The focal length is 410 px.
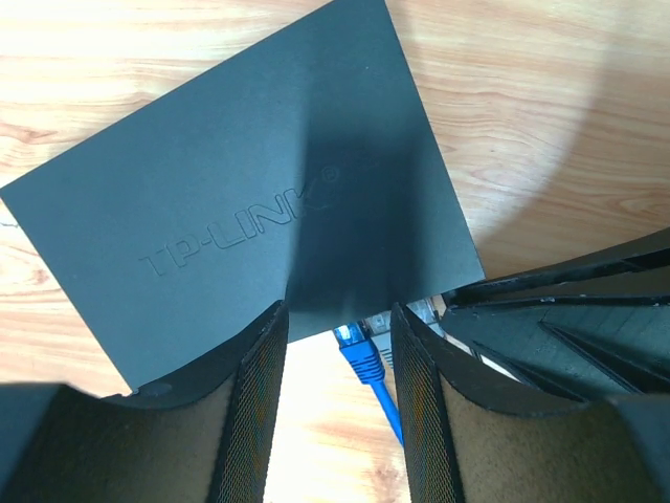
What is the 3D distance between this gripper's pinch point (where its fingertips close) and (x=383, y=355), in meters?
0.037

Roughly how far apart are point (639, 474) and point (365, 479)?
0.204 m

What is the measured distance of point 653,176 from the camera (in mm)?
142

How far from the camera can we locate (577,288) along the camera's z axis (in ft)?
0.403

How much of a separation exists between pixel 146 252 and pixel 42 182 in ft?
0.151

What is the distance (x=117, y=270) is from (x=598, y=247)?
0.605ft

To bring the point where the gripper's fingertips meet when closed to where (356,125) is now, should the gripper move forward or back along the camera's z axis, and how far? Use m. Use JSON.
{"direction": "back", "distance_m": 0.022}

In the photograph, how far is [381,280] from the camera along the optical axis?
5.66 inches

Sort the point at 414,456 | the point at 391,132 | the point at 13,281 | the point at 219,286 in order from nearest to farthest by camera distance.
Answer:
the point at 414,456
the point at 391,132
the point at 219,286
the point at 13,281

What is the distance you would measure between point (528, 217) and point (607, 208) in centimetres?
2.8

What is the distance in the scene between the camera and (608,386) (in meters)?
0.123

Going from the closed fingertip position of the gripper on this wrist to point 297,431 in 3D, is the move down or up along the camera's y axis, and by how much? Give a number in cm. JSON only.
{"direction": "down", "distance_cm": 6.9}

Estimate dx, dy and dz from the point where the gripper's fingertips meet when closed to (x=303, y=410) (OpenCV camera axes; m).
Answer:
(-0.018, 0.056, 0.052)

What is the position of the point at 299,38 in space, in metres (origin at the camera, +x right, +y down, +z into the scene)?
(-0.013, -0.064, 0.121)

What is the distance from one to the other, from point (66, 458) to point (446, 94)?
0.145 metres

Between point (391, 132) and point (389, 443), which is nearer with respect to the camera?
point (391, 132)

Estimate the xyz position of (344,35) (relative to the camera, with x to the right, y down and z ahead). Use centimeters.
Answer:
(0.1, -6.4, 11.9)

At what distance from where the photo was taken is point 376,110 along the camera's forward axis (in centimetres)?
12.5

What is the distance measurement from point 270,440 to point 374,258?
6.6 cm

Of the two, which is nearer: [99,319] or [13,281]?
[99,319]

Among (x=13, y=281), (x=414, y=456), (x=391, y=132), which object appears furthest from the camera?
(x=13, y=281)

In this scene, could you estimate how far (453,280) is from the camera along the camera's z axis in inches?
5.51

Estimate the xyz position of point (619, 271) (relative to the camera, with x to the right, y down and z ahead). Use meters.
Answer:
(0.086, 0.005, 0.125)

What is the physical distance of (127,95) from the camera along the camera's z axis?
0.160m

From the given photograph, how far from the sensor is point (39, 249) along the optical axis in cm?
16.0

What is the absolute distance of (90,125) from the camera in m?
0.166

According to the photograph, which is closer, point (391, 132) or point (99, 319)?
point (391, 132)
